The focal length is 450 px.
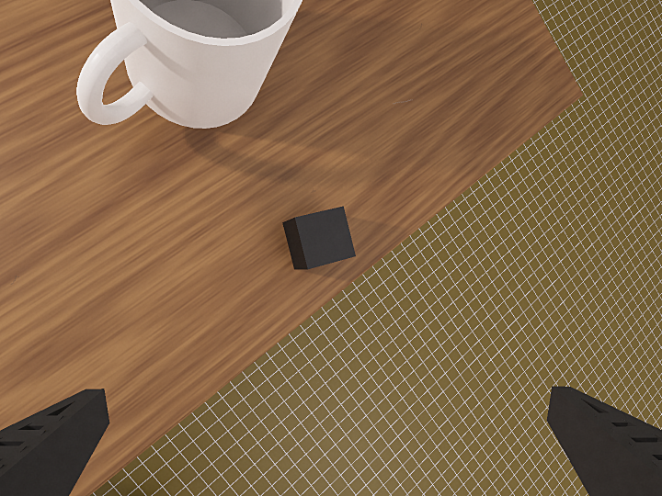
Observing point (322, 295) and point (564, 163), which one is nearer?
point (322, 295)

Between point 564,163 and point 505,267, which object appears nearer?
point 505,267

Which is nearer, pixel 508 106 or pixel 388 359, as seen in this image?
pixel 508 106

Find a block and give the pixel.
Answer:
[319,238]

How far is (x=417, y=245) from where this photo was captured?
1.214m

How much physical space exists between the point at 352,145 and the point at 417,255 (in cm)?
92.5

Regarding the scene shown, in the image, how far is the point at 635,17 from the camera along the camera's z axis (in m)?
1.535

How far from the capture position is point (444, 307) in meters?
1.233

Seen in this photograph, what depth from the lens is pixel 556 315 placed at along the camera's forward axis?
1362 mm

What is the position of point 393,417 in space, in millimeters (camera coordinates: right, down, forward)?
(164, 441, 1167)

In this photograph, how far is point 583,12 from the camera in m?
1.455

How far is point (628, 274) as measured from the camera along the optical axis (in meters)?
1.469

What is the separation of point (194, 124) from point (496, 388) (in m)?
1.239

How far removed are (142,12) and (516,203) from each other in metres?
1.317

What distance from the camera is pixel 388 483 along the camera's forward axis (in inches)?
45.42

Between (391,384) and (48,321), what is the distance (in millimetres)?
1019

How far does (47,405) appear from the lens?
0.250 metres

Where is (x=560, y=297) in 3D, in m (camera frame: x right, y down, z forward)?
(0.701, 0.150, 1.370)

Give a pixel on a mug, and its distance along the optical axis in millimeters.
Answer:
(185, 60), 193 millimeters
